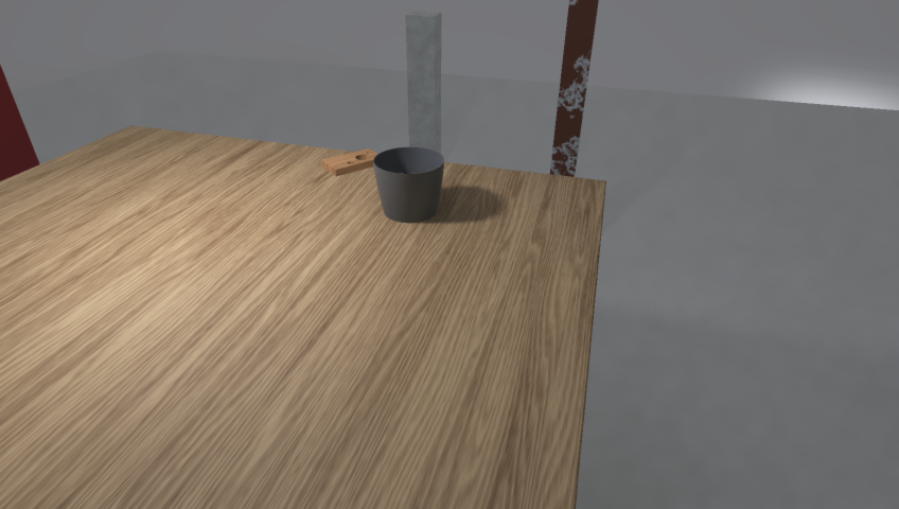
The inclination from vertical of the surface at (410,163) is 6°.
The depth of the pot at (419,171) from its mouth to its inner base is 94 millimetres.
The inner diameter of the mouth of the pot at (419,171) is 118 millimetres.
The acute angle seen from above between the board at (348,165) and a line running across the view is 37°.
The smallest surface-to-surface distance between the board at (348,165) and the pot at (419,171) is 158 millimetres.
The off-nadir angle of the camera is 58°.
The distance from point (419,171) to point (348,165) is 188 millimetres.
